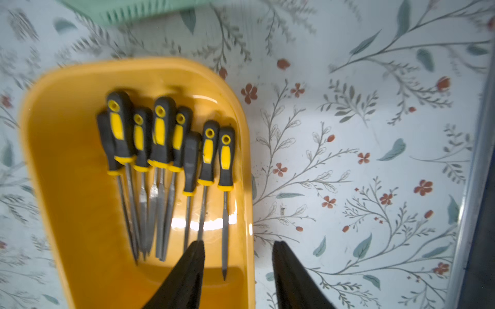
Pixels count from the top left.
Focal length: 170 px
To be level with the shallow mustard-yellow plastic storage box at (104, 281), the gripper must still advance 4.4 cm.
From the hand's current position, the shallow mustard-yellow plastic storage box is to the left.
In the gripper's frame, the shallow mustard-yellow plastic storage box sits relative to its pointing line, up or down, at 11.1 cm down.
